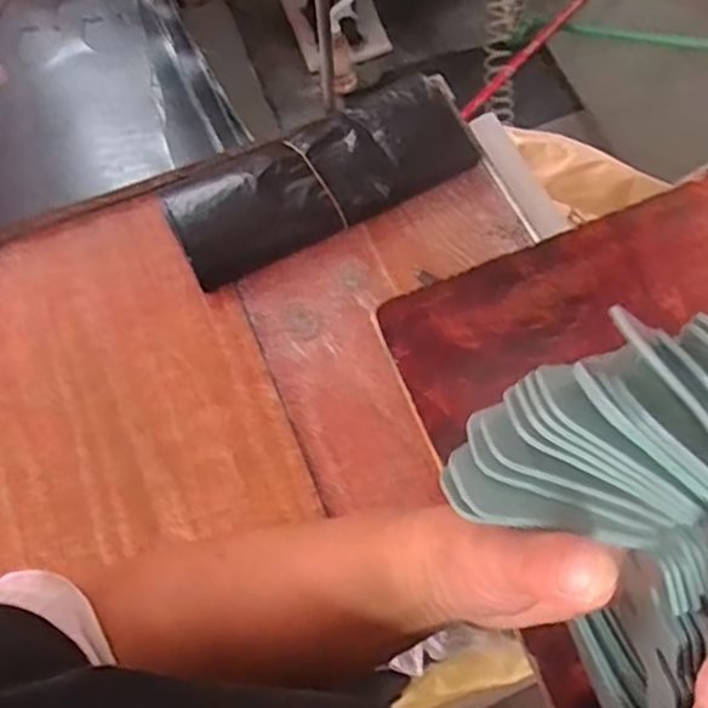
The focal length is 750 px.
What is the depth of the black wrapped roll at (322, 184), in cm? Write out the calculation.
Edge pixels: (179, 241), (458, 110)
Real size ≈ 30.8 cm
Apparent size = sqrt((458 - 179)^2 + (241 - 110)^2) = 308 px
Distance = focal length * real size / apparent size = 750 * 30.8 / 308 = 75.0 cm
